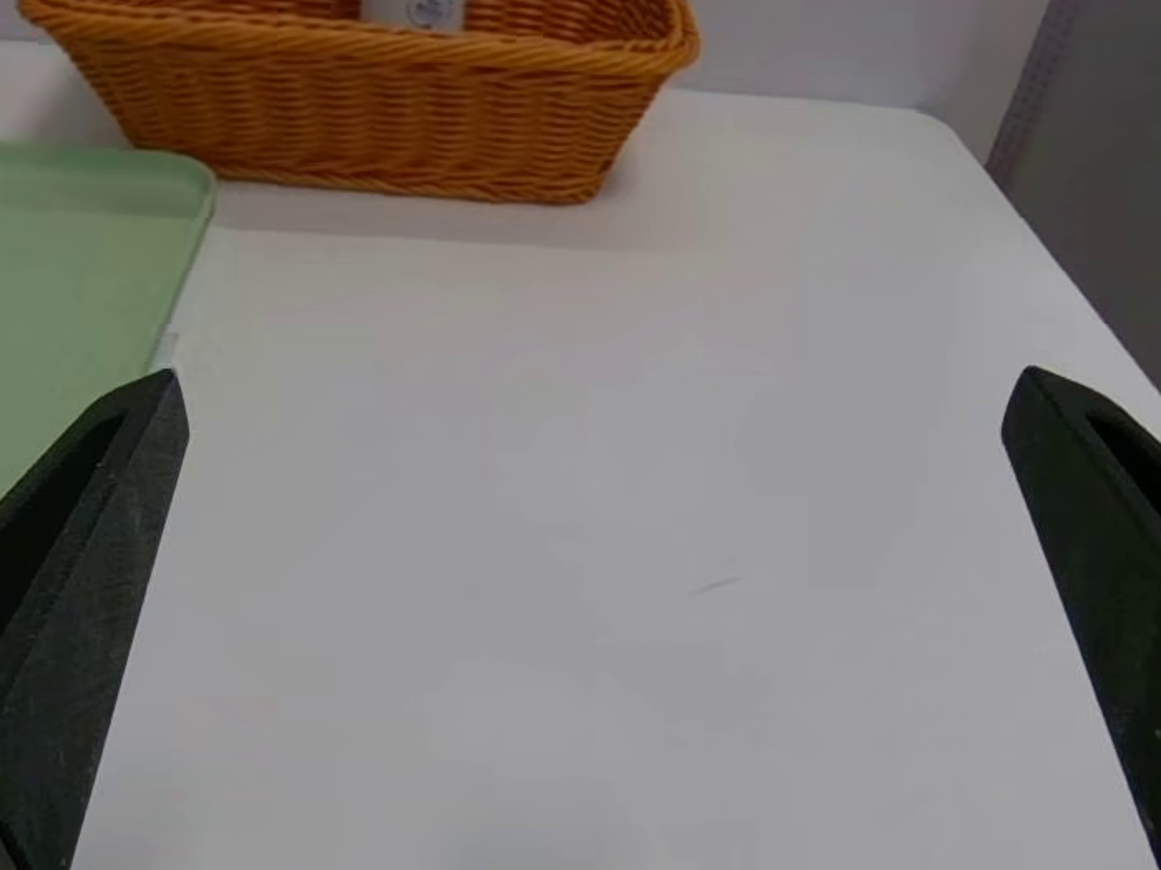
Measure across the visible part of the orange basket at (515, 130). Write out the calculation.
Physical span: about 26.1 cm
Opposite edges: (35, 24), (672, 74)
Span in the image = sqrt((672 - 35)^2 + (74 - 24)^2) = 639 px
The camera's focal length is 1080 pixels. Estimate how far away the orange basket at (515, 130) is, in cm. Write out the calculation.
Depth = focal length * physical span / span in the image = 1080 * 26.1 / 639 = 44.1 cm
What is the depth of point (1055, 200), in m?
0.747
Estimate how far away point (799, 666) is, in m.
0.312
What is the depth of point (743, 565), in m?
0.343
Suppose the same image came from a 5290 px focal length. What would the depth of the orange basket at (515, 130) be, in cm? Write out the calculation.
Depth = focal length * physical span / span in the image = 5290 * 26.1 / 639 = 216.1 cm
